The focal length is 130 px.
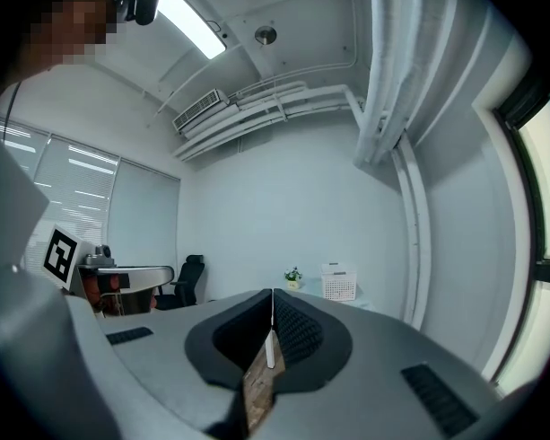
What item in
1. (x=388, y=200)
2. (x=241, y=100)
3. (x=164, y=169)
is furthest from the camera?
(x=164, y=169)

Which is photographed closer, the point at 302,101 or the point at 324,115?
the point at 302,101

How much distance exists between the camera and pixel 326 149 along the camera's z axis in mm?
1565

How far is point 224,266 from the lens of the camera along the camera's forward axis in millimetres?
1866

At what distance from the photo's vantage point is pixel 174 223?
199.6cm

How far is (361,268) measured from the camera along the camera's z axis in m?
1.276

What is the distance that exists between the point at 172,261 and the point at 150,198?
1076 millimetres

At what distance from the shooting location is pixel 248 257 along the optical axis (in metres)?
1.749

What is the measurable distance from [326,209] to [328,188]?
0.260 m

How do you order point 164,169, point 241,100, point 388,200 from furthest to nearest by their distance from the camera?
1. point 164,169
2. point 241,100
3. point 388,200

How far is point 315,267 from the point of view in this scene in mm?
1447

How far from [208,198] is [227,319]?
240.8 centimetres

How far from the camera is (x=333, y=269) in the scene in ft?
3.699

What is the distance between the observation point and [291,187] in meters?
1.666

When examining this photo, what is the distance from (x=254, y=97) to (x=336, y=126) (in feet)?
3.824

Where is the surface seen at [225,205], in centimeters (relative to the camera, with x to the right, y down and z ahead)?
(-75.6, -22.8, 199.4)

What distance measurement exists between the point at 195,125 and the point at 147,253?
204.2 cm

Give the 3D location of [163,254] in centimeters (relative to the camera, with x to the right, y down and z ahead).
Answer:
(-176.1, 55.0, 174.7)

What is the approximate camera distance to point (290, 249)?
61.96 inches

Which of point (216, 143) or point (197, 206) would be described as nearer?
point (216, 143)

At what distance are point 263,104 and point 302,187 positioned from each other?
113.0cm

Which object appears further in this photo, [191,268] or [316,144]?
[191,268]

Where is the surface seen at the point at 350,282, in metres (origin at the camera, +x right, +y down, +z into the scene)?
(0.516, 0.425, 0.811)
